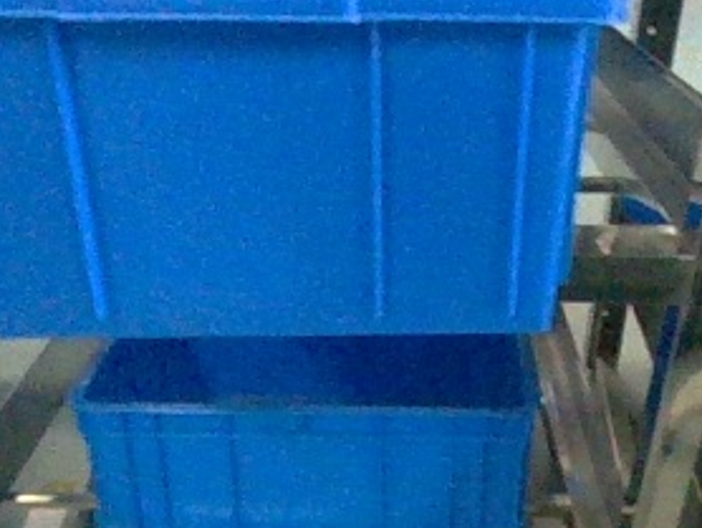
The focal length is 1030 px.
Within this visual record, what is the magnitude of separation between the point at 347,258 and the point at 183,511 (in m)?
0.55

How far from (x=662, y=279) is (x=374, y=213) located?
0.27m

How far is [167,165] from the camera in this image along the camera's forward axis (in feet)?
1.61

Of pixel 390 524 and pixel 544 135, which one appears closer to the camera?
pixel 544 135

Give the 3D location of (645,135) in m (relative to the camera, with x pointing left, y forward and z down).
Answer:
(-0.253, 0.884, -0.111)

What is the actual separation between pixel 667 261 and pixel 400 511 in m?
0.41

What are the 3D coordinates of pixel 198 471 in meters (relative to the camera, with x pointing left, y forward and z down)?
(0.141, 0.954, 0.193)

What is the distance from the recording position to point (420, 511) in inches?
37.61

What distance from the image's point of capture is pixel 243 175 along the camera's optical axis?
1.610 ft

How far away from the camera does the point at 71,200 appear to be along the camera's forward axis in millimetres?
499

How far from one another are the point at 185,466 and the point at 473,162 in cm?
56.4

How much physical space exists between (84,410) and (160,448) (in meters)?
0.07

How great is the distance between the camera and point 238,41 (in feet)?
1.52

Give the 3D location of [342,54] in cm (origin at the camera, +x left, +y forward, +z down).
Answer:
(0.2, 46.3, -8.9)

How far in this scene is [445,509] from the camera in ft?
3.12

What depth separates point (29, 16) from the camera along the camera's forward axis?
0.45m

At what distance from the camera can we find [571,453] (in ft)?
3.77

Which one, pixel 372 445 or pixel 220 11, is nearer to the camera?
pixel 220 11

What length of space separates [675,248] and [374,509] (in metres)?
0.42

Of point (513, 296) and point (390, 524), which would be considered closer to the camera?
point (513, 296)

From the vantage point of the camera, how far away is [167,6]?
44.6cm
